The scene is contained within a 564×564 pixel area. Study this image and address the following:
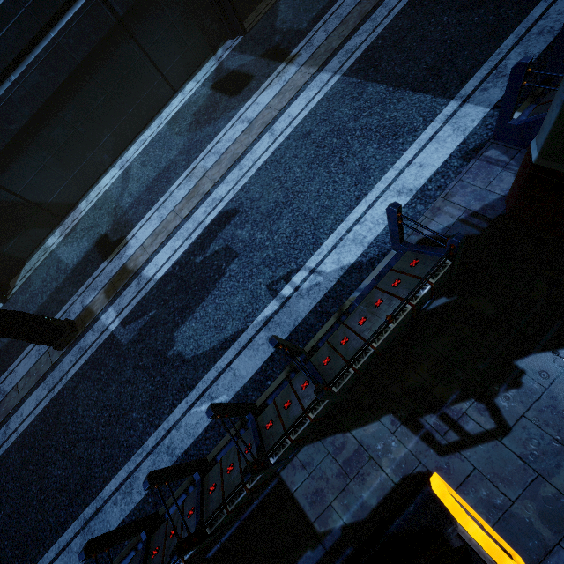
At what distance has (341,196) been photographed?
217 inches

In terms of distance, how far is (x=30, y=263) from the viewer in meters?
9.81

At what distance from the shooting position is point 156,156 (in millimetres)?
8969

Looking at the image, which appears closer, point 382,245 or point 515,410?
point 515,410

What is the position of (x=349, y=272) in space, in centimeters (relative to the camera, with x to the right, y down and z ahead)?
(116, -16, 487)

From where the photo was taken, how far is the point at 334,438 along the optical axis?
404 centimetres

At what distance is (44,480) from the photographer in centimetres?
595

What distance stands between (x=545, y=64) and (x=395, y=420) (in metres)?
6.39

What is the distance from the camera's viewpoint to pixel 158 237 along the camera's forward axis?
24.2ft

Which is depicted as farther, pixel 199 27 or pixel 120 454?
pixel 199 27

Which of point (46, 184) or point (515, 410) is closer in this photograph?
point (515, 410)

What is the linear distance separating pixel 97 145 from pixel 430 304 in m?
11.0

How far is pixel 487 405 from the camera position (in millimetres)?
3486

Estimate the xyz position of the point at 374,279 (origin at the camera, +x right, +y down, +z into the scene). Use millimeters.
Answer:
(1459, -35, 4469)

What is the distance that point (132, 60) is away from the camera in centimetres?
875

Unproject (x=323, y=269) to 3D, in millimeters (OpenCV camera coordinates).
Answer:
(756, -231, 5094)

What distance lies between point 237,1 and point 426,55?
7.56 metres

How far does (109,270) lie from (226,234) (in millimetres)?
3785

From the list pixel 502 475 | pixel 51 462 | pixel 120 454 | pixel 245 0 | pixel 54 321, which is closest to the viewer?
pixel 502 475

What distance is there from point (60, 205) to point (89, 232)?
6.51 ft

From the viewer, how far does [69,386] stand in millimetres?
6703

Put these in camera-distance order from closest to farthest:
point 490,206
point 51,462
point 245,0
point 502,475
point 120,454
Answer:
1. point 502,475
2. point 490,206
3. point 120,454
4. point 51,462
5. point 245,0

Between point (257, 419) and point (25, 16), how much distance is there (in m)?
10.7
